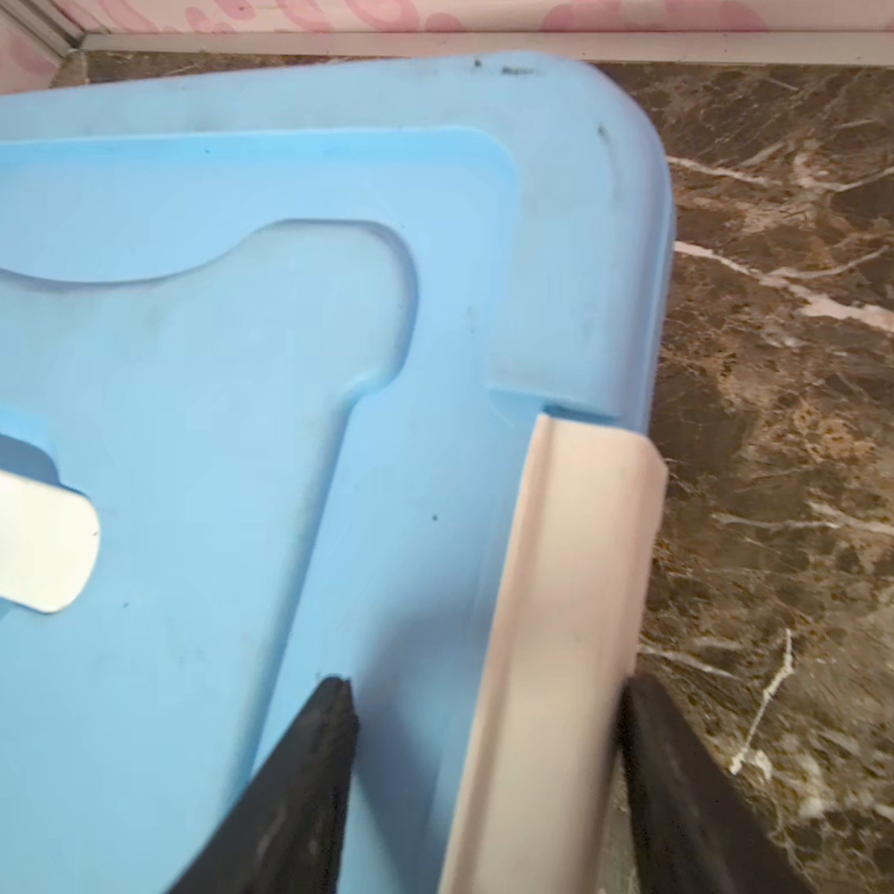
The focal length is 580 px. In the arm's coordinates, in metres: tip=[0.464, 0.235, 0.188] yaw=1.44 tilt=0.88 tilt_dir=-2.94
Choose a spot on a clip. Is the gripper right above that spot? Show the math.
Clip: at (565, 577)
Where the gripper would land: (476, 710)
Error right in the image ≈ 0.019 m
Error up in the image ≈ 0.018 m
Image right, in the arm's axes = (cos(yaw), sin(yaw)) = (cos(1.44), sin(1.44)) = (0.130, 0.991)
Image up, in the arm's axes = (-sin(yaw), cos(yaw)) = (-0.991, 0.130)
Move = error right × image right + error up × image up = 0.019 × (0.130, 0.991) + 0.018 × (-0.991, 0.130) = (-0.015, 0.021) m
Goal = tip + move = (0.464, 0.235) + (-0.015, 0.021) = (0.449, 0.256) m
Distance to move = √((-0.015)² + 0.021²) = 0.026 m
Lined up (within 0.02 m)? 0.026 ≥ 0.02, so no
